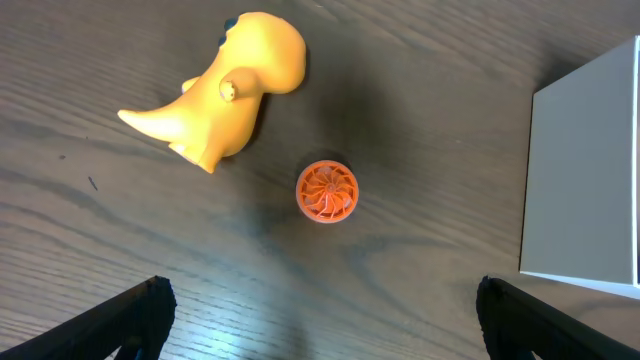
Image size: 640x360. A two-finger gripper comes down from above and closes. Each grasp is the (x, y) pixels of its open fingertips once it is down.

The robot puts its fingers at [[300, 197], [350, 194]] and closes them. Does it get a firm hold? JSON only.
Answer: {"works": false, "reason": "too_narrow"}

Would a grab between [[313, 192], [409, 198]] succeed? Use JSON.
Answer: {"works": false, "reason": "finger_hits_object"}

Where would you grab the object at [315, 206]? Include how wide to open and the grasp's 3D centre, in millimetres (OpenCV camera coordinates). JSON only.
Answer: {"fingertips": [[295, 163], [353, 225]], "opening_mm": 73, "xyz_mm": [1, 12, 281]}

